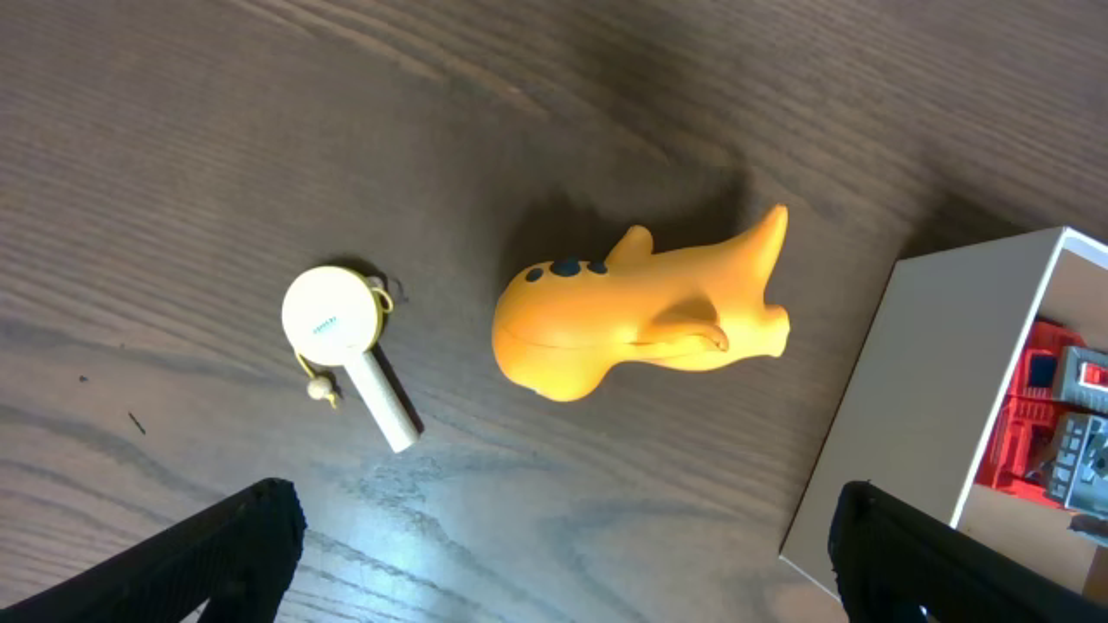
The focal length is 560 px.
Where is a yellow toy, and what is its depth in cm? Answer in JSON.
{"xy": [667, 310], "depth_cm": 24.8}
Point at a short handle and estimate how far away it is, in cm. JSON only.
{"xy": [364, 369], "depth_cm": 28.5}
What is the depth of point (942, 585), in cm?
6.8
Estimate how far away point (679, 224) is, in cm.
31.9
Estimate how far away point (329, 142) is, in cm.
30.1
